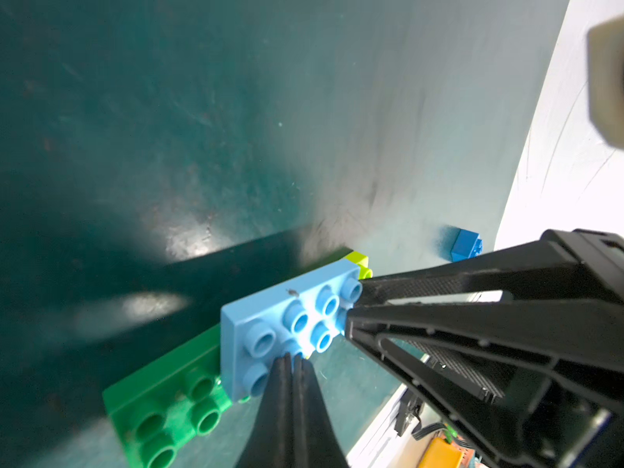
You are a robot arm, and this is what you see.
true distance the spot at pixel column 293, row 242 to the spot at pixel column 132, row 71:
3 inches
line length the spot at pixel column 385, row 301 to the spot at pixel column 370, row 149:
3 inches
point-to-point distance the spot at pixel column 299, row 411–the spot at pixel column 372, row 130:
5 inches
